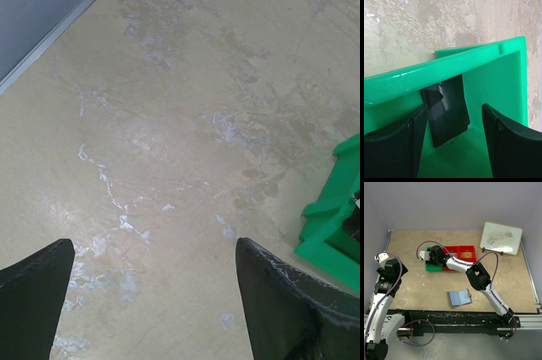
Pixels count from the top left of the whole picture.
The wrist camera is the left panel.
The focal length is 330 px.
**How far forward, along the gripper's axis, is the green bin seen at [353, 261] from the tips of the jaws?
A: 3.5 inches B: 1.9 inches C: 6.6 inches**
A

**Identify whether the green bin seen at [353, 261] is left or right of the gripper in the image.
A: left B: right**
B

